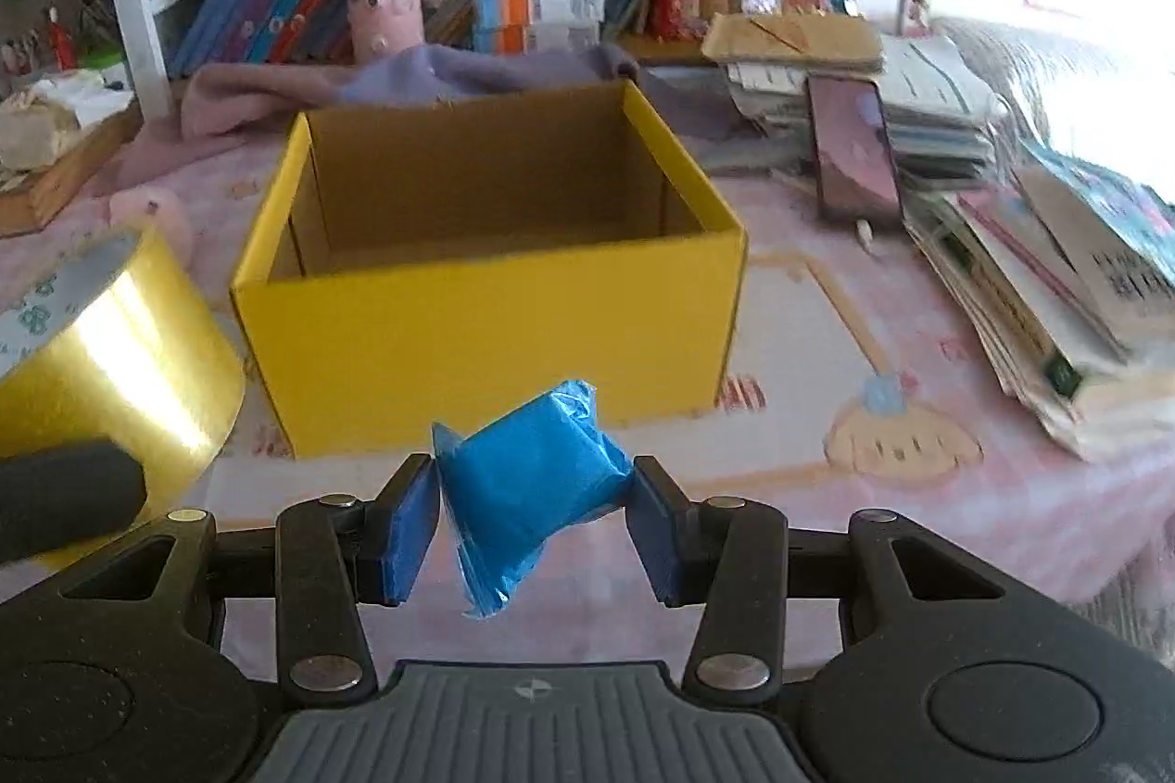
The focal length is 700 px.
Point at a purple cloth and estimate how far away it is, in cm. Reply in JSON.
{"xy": [413, 81], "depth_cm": 67.7}
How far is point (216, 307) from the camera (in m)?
0.482
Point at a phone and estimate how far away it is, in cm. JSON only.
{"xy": [858, 150], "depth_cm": 54.5}
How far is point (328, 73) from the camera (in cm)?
68.3
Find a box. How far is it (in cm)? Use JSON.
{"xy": [487, 340], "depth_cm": 32.7}
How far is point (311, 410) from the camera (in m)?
0.342
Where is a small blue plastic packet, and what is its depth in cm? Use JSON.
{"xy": [529, 479], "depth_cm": 13.5}
